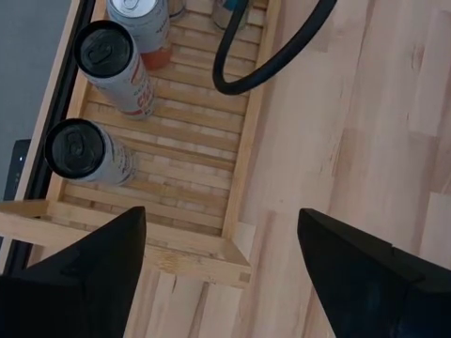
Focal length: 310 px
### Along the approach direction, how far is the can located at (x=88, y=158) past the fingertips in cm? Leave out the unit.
15.8

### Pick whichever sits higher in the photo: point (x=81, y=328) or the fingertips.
the fingertips

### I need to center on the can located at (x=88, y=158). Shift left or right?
left

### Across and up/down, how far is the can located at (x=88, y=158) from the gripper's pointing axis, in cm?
left: 11.0, down: 2.4

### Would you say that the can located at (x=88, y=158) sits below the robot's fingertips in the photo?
no

